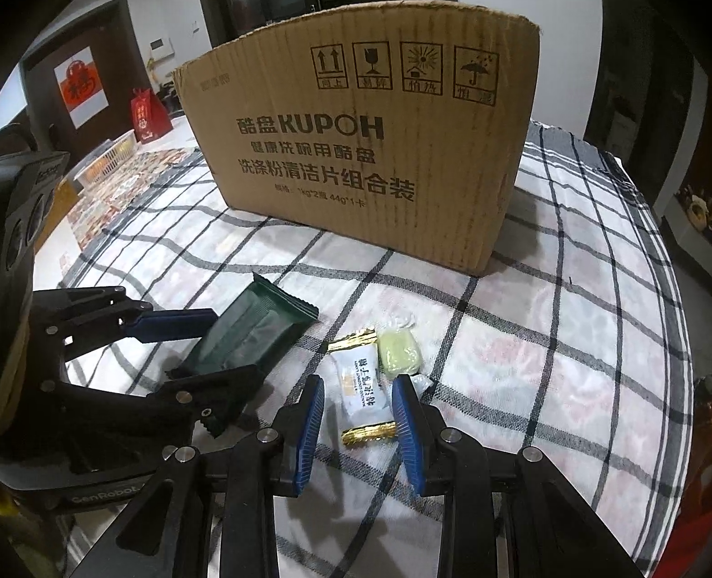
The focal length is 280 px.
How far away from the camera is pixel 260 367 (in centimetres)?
13.4

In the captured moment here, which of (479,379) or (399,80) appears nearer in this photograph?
(399,80)

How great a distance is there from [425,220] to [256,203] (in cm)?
14.1

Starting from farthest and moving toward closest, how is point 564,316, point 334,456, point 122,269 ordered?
point 122,269, point 564,316, point 334,456

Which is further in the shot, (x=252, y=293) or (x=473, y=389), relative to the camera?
(x=252, y=293)

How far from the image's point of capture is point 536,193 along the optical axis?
22.0cm

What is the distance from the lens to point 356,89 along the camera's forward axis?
0.103m

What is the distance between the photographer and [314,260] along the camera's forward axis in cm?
18.9

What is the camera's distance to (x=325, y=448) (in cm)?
11.6

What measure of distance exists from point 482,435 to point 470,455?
61mm

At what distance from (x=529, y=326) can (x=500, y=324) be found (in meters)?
0.019

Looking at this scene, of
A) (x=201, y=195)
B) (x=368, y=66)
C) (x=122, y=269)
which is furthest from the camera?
(x=201, y=195)

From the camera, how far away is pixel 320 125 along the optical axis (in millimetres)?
128

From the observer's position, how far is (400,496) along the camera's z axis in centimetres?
9.8

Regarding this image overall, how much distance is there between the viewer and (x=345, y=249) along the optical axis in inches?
7.56

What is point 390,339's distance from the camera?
0.139m

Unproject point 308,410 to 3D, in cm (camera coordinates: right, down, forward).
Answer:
(-1.7, 4.2, 9.0)

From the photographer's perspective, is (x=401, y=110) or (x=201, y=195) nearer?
(x=401, y=110)

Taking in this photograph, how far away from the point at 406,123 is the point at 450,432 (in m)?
0.122

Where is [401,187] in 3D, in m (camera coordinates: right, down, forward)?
(0.024, -0.053, 0.139)

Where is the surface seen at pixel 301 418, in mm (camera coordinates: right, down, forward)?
(-18, 43, 85)

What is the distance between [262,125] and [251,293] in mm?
104

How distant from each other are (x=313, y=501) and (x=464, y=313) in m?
0.127
